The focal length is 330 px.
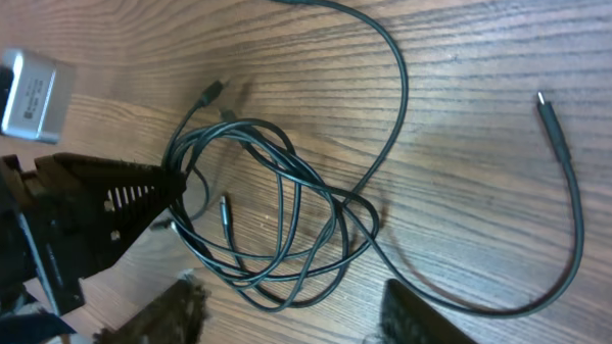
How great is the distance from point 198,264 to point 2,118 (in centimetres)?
26.0

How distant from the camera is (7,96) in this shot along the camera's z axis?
148mm

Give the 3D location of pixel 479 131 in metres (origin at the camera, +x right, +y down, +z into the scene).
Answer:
(0.109, -0.026, 0.210)

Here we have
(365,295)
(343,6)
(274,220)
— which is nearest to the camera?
(343,6)

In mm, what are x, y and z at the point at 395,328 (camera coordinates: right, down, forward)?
(23, 39, 84)

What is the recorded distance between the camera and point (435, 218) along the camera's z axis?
0.768ft

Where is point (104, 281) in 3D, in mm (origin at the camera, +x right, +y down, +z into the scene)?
(-308, 167, 494)

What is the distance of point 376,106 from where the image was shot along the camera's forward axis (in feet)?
0.78

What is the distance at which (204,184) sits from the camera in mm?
342

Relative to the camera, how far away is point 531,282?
212mm

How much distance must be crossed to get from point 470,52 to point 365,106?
74 millimetres

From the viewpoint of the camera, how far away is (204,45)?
0.31m

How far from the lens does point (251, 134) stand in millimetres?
224

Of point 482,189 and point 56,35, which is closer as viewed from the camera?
point 482,189

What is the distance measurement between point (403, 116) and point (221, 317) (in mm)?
296

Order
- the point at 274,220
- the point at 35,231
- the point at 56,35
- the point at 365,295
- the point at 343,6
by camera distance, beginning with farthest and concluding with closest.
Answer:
the point at 56,35 → the point at 274,220 → the point at 365,295 → the point at 343,6 → the point at 35,231

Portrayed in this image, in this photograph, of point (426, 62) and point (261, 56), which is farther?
point (261, 56)

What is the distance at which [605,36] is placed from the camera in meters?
0.17

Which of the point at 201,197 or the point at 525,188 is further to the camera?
the point at 201,197

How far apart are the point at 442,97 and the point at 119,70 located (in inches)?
13.87

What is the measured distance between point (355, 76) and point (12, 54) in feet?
0.64

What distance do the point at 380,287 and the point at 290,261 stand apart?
3.31 inches

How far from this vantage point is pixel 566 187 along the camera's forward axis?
0.637 feet
